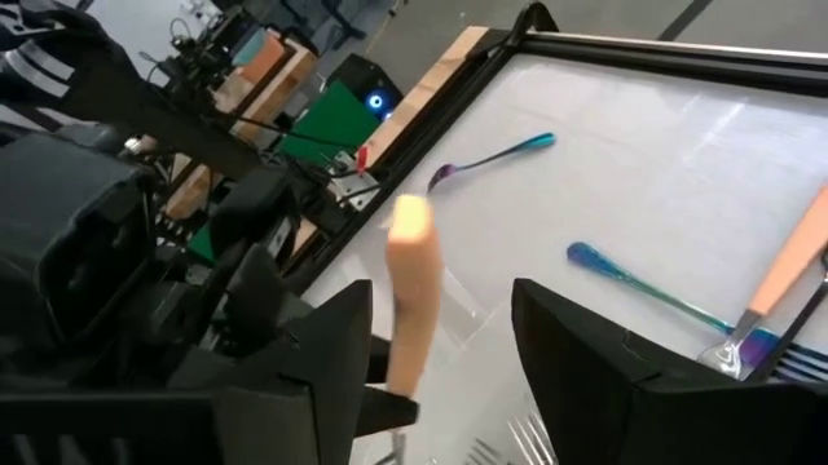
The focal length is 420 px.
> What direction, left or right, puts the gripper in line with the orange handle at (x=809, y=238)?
right
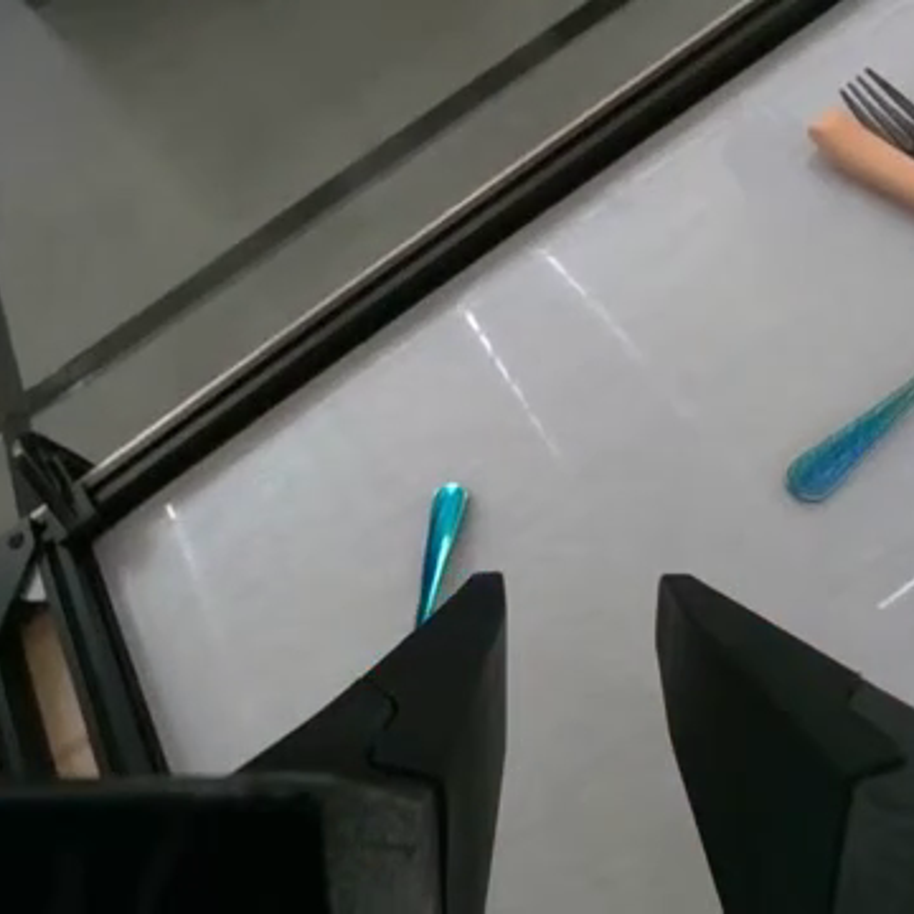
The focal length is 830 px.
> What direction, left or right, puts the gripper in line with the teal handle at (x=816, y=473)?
right
